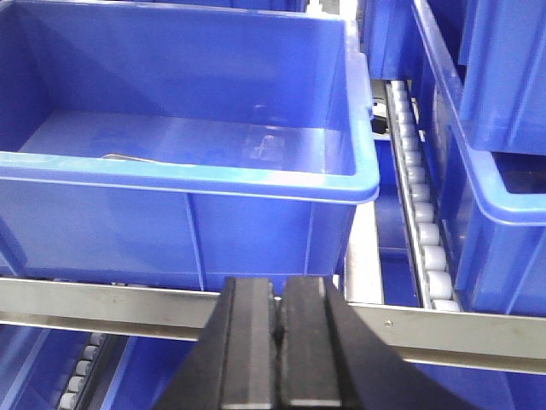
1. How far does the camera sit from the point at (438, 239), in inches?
Around 20.2in.
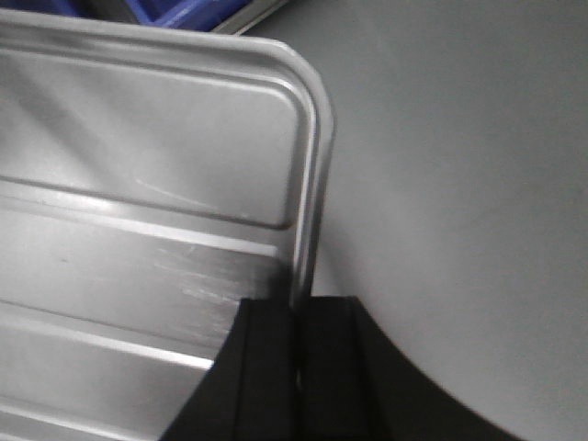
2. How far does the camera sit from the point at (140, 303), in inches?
Around 5.5in.
